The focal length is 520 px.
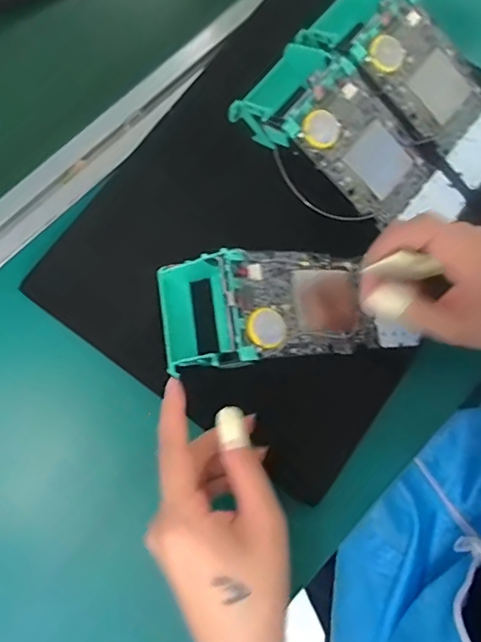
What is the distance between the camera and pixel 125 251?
0.413 m

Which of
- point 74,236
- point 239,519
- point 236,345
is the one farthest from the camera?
point 74,236

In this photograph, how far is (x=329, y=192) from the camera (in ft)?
1.194

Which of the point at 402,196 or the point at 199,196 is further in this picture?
the point at 199,196

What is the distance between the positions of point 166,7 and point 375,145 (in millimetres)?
367

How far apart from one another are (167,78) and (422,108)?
0.201 m

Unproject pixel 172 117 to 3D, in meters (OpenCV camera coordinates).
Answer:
(-0.051, -0.152, 0.384)

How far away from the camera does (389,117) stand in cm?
35.6

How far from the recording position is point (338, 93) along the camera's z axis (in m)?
0.346

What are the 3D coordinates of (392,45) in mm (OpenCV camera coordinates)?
(106, -191, 358)

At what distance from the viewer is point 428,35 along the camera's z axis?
0.367 meters

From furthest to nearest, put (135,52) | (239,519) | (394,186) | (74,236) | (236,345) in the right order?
1. (135,52)
2. (74,236)
3. (394,186)
4. (236,345)
5. (239,519)

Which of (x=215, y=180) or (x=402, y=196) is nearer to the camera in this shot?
(x=402, y=196)

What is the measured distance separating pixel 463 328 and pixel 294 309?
0.098 m

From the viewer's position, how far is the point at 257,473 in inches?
10.56

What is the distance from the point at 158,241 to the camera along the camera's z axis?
1.365ft

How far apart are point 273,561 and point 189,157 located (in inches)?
11.36

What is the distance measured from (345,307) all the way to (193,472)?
0.533ft

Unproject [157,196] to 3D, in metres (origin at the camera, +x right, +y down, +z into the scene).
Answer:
(-0.065, -0.097, 0.401)

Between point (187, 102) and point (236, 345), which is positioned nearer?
point (236, 345)

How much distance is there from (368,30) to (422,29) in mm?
45

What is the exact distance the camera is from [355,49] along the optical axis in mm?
350

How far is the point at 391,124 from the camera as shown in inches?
14.04
